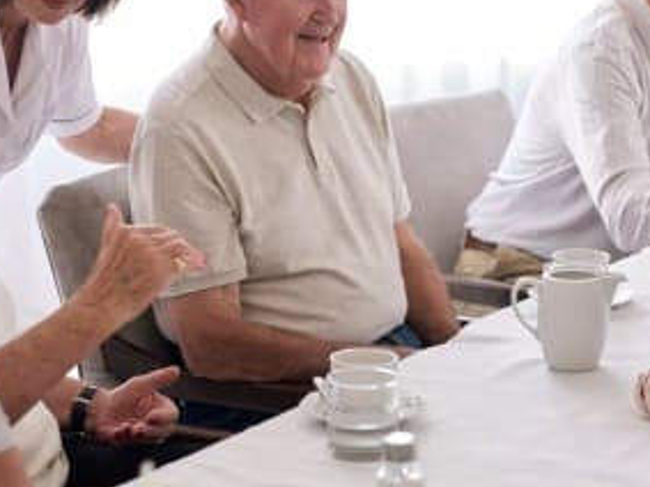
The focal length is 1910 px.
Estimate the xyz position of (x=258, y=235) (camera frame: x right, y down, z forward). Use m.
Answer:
(-0.10, -0.01, 2.98)

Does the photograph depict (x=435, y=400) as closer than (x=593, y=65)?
Yes

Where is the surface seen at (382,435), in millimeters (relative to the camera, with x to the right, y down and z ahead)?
(66, 221, 2200)

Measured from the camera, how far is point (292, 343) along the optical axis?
2.90 m

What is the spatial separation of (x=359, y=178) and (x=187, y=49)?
50.5 inches

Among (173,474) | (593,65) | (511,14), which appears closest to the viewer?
(173,474)

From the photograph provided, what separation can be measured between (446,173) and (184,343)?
3.67 feet

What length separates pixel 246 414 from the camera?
113 inches

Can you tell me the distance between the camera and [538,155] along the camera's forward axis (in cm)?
385

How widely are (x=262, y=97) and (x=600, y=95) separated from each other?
873mm

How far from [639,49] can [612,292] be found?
110 centimetres

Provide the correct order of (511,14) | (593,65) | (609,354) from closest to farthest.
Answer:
(609,354), (593,65), (511,14)

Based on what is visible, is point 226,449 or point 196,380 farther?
point 196,380

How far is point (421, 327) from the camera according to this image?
10.8 ft

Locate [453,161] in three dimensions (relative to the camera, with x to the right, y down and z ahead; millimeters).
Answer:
(262, -166, 3890)

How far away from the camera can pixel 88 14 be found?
3.20 meters

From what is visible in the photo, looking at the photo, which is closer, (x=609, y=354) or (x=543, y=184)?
(x=609, y=354)

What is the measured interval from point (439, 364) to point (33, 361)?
60 cm

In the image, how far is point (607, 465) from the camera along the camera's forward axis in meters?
2.11

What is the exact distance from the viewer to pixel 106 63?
13.7 feet

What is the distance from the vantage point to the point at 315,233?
3.04 metres

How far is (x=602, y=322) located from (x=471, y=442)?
0.37 metres
